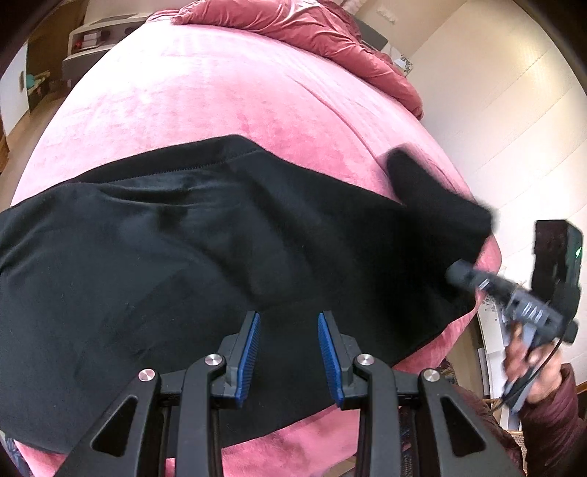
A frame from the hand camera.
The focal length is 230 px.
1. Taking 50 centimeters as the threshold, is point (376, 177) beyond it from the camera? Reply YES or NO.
NO.
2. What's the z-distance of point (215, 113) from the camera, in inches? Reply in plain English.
The distance between the lens and point (215, 113) is 9.3 inches.
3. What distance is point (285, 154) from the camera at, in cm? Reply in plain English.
In this image, the depth of point (285, 154) is roughly 25.8 centimeters.
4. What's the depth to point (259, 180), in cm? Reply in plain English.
In camera coordinates, point (259, 180) has a depth of 20.8 centimeters.
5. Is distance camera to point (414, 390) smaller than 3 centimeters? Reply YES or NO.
NO.
